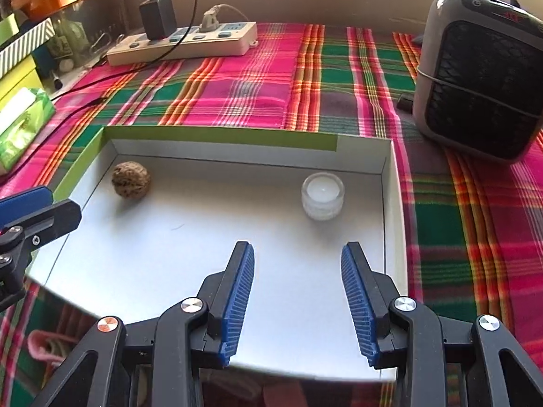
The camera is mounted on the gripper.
Q1. From the camera's view, can you rule out the white candle being to the right of the grey fan heater?
A1. yes

Q2. To swap the places of the white candle and the grey fan heater, which way in the image must the grey fan heater move, left or right?
A2. left

